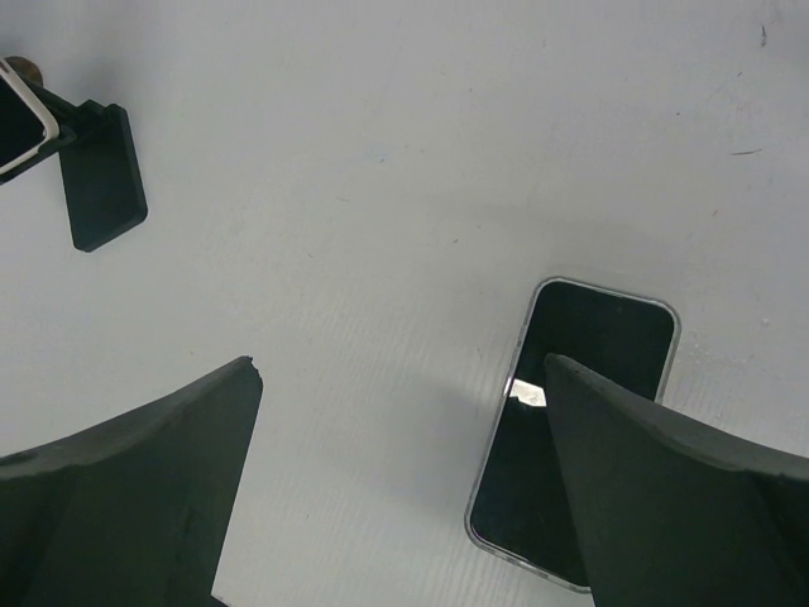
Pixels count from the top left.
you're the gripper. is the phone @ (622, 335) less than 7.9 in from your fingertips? yes
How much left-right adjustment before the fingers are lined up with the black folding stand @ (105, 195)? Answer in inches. left 9.4 in
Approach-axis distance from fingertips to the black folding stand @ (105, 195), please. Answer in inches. 9.4 in
